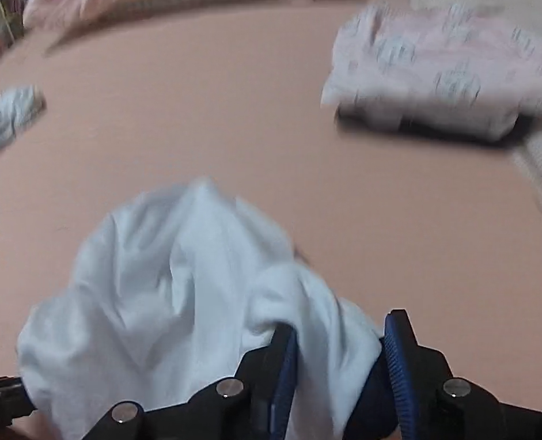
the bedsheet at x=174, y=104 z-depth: 0.485 m
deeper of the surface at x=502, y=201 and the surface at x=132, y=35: The surface at x=132, y=35
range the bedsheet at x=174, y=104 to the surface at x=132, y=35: 0.411 m
